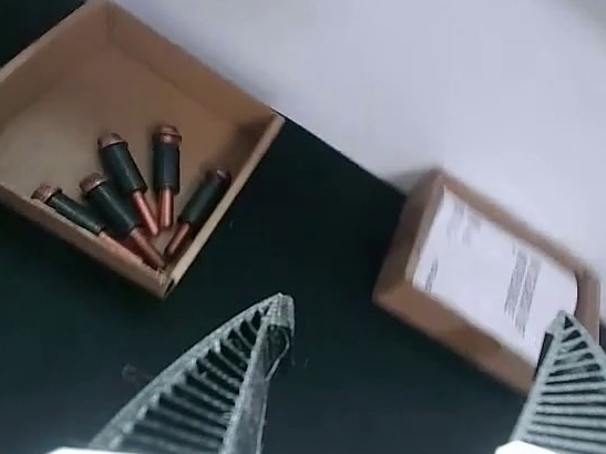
Relative to the camera, is the point at (x=523, y=296) nearer than the point at (x=418, y=62)? No.
Give me the direct distance from the point at (x=497, y=18) to the point at (x=523, y=296). Round it. Say it as you would aloud. Twenty-one centimetres.
camera to the point at (x=243, y=196) longer than camera to the point at (x=497, y=18)? Yes.
Could you estimate how far the point at (x=64, y=52) is from the camera? Round it. Say it as you would aloud. Thirty-five centimetres.
Need depth of the point at (x=6, y=157) from the camera. Round it. Say it as you would aloud. Thirty-three centimetres.
